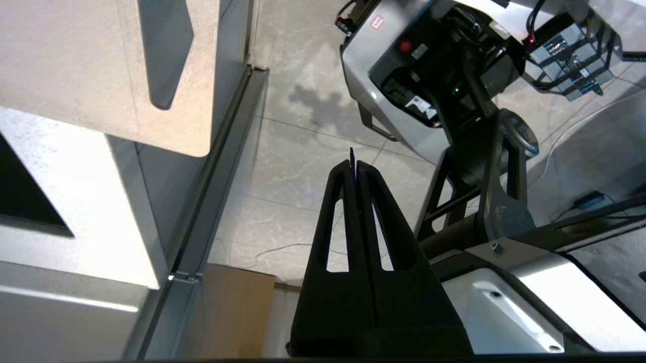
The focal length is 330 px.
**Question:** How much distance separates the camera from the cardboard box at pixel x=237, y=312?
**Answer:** About 239.4 cm.

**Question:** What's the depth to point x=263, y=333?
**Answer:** About 239.8 cm.

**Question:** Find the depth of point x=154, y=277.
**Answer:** About 58.3 cm.

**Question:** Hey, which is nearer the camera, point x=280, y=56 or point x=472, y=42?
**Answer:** Point x=472, y=42.

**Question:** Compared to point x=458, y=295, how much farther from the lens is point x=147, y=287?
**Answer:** About 26.2 cm.

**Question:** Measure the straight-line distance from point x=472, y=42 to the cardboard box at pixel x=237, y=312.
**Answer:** About 229.2 cm.

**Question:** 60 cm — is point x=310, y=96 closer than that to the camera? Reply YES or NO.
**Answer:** NO.

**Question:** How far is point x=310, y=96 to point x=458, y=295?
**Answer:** About 105.3 cm.

